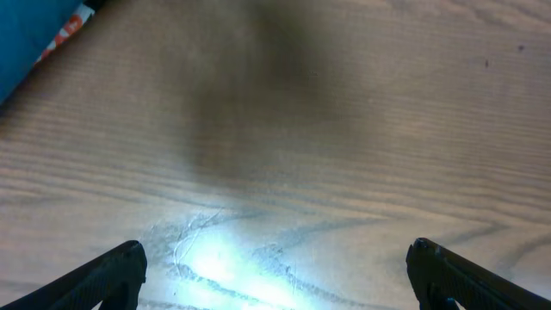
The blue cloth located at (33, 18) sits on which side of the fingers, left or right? left
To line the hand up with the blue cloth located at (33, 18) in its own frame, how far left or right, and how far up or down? 5 in to the left, 3 in up
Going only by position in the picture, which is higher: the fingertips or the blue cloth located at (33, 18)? the blue cloth located at (33, 18)
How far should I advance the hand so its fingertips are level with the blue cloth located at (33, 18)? approx. 4 in
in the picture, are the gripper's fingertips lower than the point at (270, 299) no
